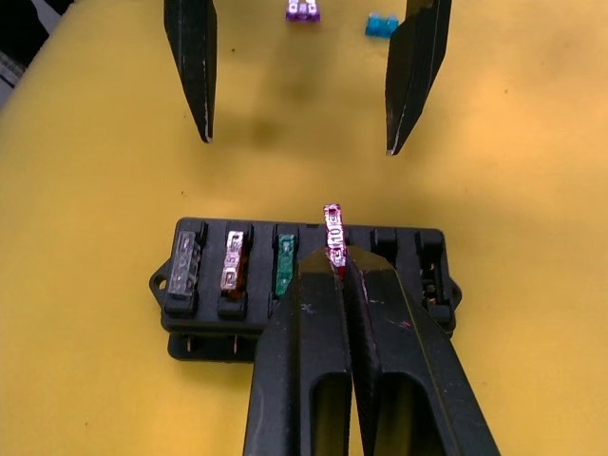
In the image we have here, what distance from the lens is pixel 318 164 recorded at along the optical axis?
6.54 inches

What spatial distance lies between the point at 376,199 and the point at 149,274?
97mm

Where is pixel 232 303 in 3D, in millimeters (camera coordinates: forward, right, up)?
(108, -21, -23)

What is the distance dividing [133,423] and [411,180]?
0.142 meters

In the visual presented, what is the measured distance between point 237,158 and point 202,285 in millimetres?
70

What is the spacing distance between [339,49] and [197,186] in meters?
0.109

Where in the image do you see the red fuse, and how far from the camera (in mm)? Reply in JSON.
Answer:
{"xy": [333, 233], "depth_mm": 105}

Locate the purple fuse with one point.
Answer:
(304,10)

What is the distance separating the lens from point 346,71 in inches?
7.54

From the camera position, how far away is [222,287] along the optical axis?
107 millimetres

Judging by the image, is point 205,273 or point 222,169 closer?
point 205,273

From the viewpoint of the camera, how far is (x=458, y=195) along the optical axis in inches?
6.35

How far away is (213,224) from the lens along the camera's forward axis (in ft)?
0.402

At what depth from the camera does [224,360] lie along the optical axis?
0.122 metres

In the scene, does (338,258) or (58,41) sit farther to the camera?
(58,41)

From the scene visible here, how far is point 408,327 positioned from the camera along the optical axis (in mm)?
65

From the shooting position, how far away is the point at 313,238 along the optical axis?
0.119 metres

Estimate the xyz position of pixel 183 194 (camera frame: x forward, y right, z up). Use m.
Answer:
(0.156, -0.050, 0.013)

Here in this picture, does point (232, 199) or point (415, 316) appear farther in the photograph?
point (232, 199)

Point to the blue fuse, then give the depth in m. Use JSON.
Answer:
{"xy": [380, 24], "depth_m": 0.198}
